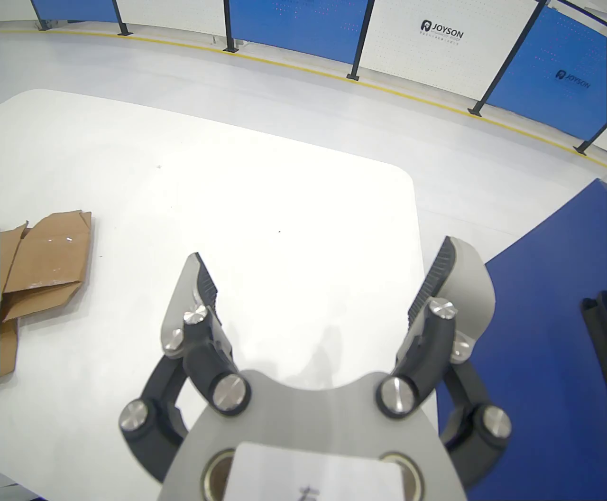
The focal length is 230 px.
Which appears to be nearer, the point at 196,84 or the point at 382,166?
the point at 382,166

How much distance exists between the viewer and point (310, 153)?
1.611ft

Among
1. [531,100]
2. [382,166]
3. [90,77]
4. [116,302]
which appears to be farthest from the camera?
[531,100]

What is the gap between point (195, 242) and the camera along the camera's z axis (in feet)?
1.05

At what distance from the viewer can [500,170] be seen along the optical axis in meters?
1.98

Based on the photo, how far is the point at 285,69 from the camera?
2.64 meters

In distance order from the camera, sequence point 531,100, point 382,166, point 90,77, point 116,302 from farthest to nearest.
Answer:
1. point 531,100
2. point 90,77
3. point 382,166
4. point 116,302

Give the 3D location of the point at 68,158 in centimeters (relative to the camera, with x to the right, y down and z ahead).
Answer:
(-43.8, -14.7, 37.5)

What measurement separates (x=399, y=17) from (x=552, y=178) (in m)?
2.15

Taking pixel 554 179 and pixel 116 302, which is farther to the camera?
pixel 554 179

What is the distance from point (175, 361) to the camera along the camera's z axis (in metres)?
0.08

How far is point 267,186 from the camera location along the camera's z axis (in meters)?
0.41

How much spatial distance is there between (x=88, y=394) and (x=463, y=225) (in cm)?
178.9

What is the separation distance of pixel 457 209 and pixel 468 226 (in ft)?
0.47

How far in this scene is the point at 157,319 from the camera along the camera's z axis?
25.1 centimetres

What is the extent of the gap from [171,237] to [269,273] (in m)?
0.15

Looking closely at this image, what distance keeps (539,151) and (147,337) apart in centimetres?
363.1

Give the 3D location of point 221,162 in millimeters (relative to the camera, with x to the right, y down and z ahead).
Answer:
(-166, -147, 430)

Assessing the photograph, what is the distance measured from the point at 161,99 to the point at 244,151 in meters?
2.08

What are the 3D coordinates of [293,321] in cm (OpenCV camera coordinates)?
(-1.8, 10.0, 27.5)

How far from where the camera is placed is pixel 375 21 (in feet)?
7.11

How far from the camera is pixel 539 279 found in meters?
0.27
